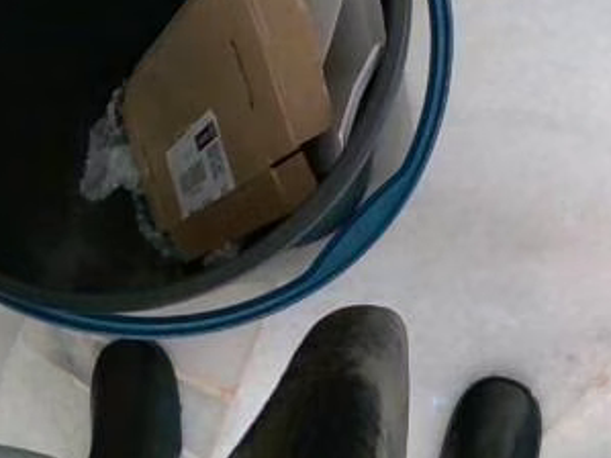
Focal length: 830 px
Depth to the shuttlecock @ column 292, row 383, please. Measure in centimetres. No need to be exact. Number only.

no shuttlecock in this image

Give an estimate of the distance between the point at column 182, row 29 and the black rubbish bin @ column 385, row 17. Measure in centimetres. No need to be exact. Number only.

13

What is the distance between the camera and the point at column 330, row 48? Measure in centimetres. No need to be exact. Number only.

42

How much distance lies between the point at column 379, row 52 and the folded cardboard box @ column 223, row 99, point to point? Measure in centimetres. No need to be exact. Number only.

11

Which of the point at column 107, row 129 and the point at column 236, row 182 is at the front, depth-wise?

point at column 236, row 182

